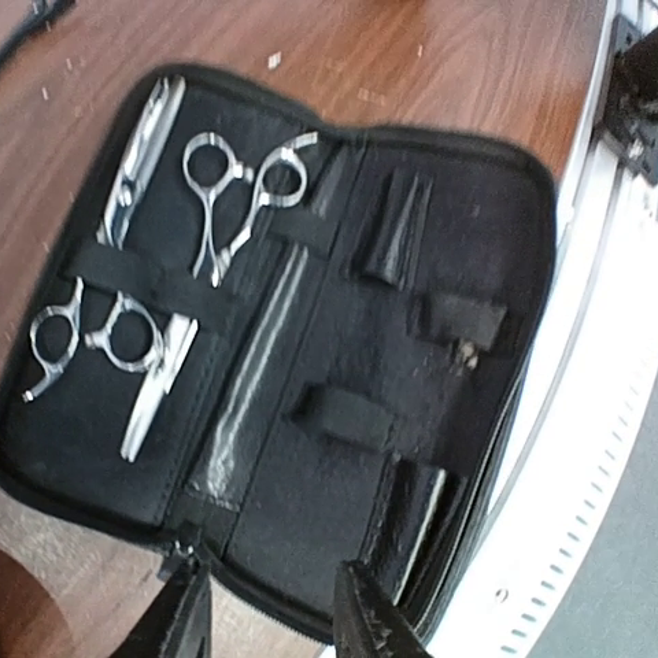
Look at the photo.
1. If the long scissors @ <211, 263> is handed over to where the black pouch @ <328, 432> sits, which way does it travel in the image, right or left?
Right.
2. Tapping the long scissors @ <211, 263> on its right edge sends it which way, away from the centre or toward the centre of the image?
Away from the centre.
